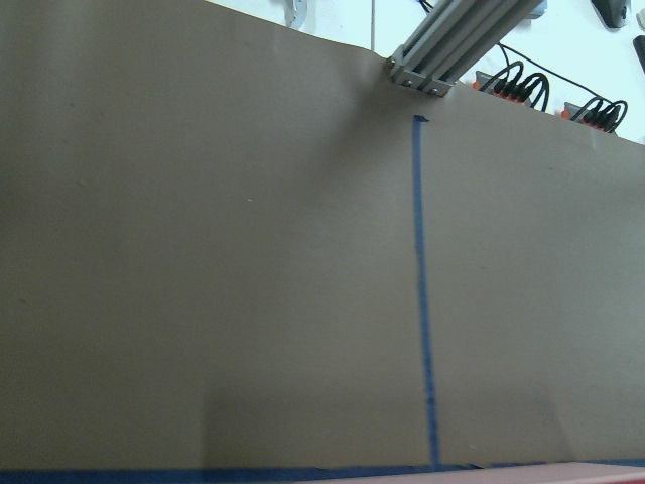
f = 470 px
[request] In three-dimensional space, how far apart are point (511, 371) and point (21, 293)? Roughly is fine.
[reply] 423 millimetres
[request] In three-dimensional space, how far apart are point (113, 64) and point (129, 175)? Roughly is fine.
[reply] 100 millimetres
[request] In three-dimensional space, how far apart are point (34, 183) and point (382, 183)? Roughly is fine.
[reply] 294 millimetres
